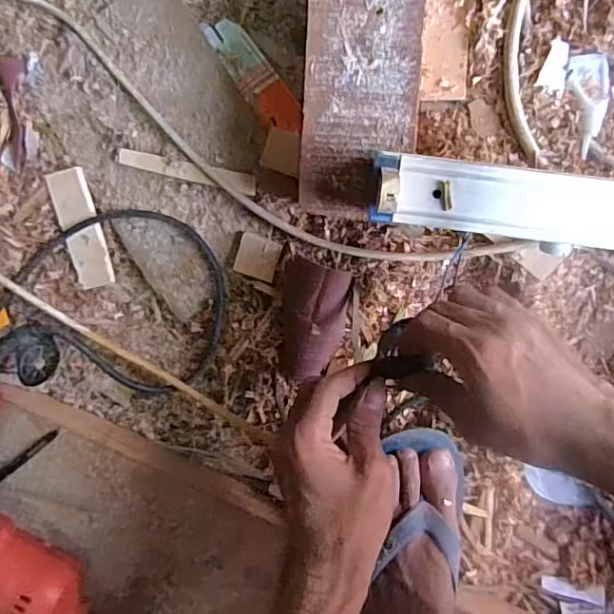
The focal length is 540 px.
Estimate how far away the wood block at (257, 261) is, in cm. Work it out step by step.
Edges: (235, 251), (279, 265)
Real size ≈ 3.9 cm
Size in pixels = sqrt((279 - 235)^2 + (265 - 251)^2) = 46 px
Distance = focal length * real size / size in pixels = 540 * 3.9 / 46 = 45.8 cm
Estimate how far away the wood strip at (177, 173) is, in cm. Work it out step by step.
Edges: (115, 156), (256, 186)
Real size ≈ 12.3 cm
Size in pixels = sqrt((256 - 115)^2 + (186 - 156)^2) = 144 px
Distance = focal length * real size / size in pixels = 540 * 12.3 / 144 = 46.1 cm
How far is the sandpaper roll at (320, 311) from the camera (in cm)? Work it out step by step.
Edges: (319, 263), (299, 384)
Real size ≈ 10.1 cm
Size in pixels = sqrt((319 - 299)^2 + (384 - 263)^2) = 123 px
Distance = focal length * real size / size in pixels = 540 * 10.1 / 123 = 44.3 cm
